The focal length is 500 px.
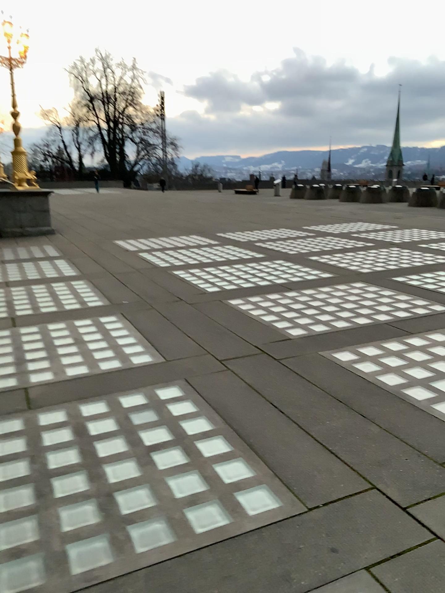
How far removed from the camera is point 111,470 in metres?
2.67

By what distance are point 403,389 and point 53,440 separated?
242cm

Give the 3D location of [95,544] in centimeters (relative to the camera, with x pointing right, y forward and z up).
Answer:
(-56, 219, -113)

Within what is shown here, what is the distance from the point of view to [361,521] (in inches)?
88.1

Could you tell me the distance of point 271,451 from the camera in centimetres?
281

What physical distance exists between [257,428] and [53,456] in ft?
3.96

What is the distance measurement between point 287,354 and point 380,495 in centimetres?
198

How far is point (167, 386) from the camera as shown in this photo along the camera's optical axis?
3715mm

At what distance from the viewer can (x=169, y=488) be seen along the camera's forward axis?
2.53 meters

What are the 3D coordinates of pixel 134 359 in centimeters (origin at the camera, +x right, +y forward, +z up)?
(-75, 427, -60)

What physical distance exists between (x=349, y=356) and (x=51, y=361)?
2.54 m

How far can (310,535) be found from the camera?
216cm

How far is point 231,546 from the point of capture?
2.11m

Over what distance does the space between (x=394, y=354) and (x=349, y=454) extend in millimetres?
1720

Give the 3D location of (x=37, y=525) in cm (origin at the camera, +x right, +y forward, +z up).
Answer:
(-84, 225, -107)

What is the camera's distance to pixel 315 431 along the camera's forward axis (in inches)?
119

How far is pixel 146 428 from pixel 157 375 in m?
0.85

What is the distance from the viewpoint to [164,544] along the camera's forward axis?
214 cm
